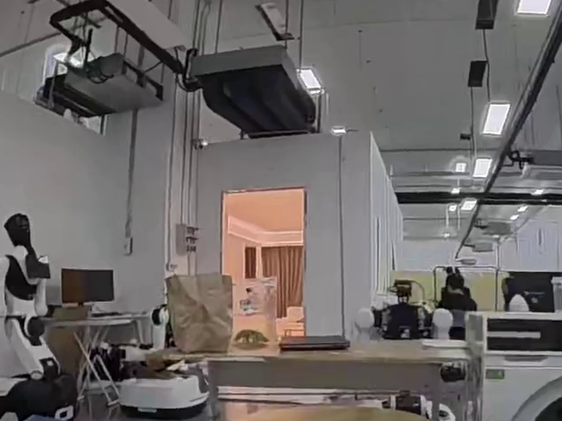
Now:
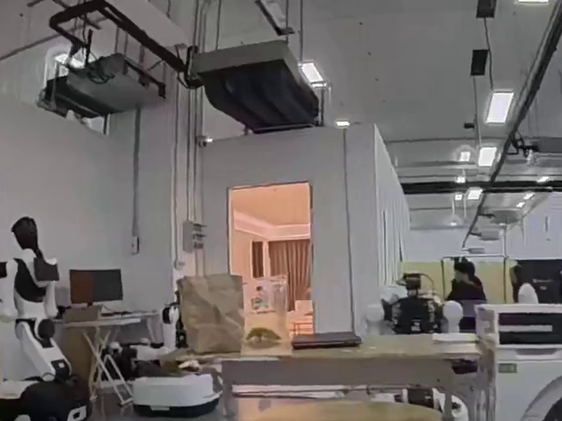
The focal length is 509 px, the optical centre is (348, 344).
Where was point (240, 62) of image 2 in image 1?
[239, 66]
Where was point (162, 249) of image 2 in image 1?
[154, 251]
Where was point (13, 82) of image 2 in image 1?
[12, 79]
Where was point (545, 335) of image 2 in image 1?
[534, 342]
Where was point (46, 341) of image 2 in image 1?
[35, 339]
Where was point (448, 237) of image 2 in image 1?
[441, 247]
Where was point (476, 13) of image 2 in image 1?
[475, 25]
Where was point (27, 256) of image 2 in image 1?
[19, 253]
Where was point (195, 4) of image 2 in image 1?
[196, 7]
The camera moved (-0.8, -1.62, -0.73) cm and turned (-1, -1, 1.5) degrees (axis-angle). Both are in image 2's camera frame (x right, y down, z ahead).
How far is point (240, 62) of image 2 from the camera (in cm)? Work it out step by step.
Match in image 1: (239, 66)
Lens distortion: too large to triangulate
Depth ~ 474.3 cm
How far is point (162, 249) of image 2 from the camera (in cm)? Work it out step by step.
Match in image 1: (154, 251)
Lens distortion: too large to triangulate
Depth ~ 590.6 cm
